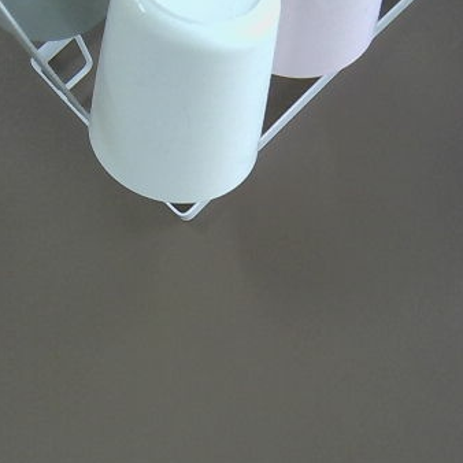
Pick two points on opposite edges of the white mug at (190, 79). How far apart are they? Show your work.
Real span ≈ 5.9 cm
Edge pixels: (98, 66), (268, 90)
Span in the image = sqrt((268 - 98)^2 + (90 - 66)^2) = 172 px
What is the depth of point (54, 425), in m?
0.355
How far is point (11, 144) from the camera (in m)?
0.368
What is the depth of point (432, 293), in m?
0.348
